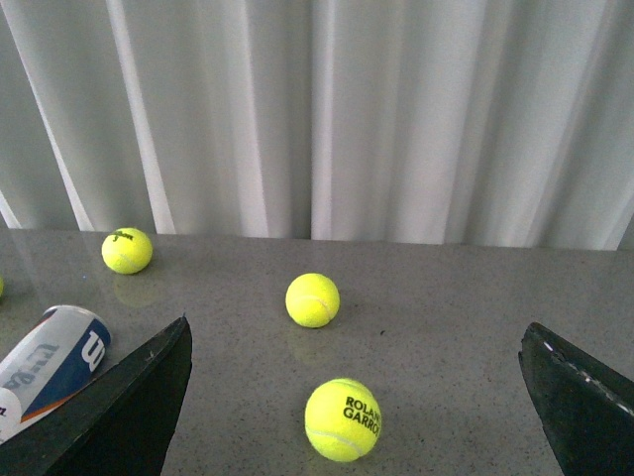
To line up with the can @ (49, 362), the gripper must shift left.
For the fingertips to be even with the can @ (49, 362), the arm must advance 18.0cm.
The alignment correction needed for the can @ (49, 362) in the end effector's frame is 25.7cm left and 20.7cm down.
